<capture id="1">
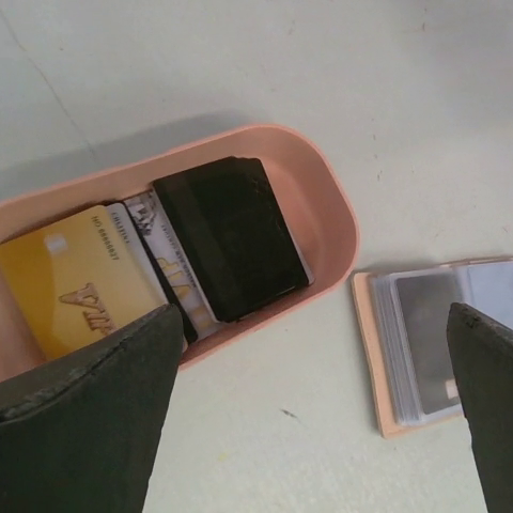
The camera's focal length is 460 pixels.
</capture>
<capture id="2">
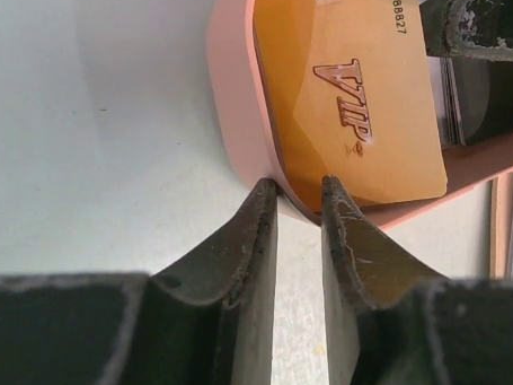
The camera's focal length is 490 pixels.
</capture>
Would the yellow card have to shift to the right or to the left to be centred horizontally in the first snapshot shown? Right.
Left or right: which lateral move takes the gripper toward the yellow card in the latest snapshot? Right.
